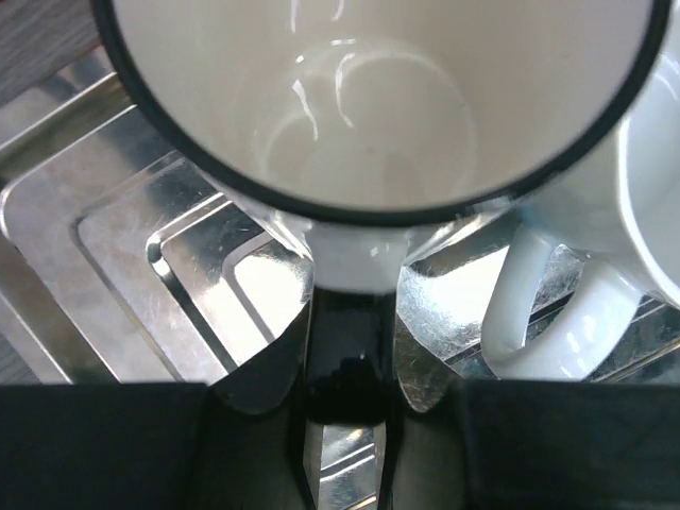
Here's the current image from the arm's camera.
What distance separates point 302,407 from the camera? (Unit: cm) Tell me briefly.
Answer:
Depth: 7.8 cm.
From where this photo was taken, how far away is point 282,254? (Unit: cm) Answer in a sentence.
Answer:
Point 282,254 sits about 18.5 cm away.
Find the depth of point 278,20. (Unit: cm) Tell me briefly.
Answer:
Depth: 12.3 cm.
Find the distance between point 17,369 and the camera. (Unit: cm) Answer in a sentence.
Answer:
Its depth is about 19.8 cm.
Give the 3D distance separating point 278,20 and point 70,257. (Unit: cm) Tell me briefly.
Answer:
Roughly 12.9 cm in a straight line.
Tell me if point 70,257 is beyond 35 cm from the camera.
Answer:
No.
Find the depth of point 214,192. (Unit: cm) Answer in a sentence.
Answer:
I'd say 18.0 cm.
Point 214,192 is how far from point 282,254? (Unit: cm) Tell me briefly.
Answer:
Around 3.6 cm, point to point.
